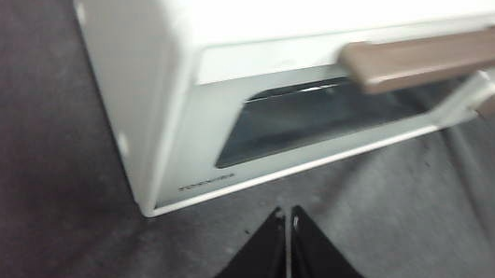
1. In the gripper's own frame, what's the up/down move from the current aim to the handle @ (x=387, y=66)?
up: 22 millimetres
2. Moving forward 60 millimetres along where it's aimed, does the hand stay short of the handle? Answer yes or no.
yes
